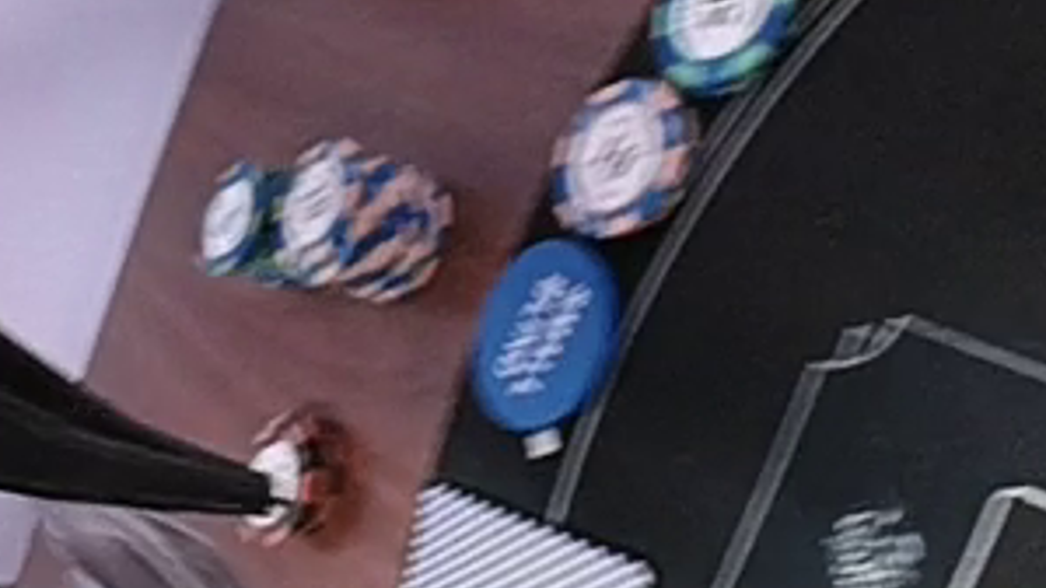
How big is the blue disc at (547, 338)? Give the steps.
Real span ≈ 4.8 cm
Endpoints: (524, 431), (571, 244)
Span in pixels = sqrt((571 - 524)^2 + (431 - 244)^2) = 193 px
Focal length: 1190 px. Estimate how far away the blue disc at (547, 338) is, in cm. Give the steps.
Depth = focal length * real span / span in pixels = 1190 * 4.8 / 193 = 29.6 cm
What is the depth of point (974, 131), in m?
0.212
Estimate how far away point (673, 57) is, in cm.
27.9
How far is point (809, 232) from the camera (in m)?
0.238
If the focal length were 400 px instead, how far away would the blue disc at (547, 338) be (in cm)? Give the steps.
Depth = focal length * real span / span in pixels = 400 * 4.8 / 193 = 9.9 cm
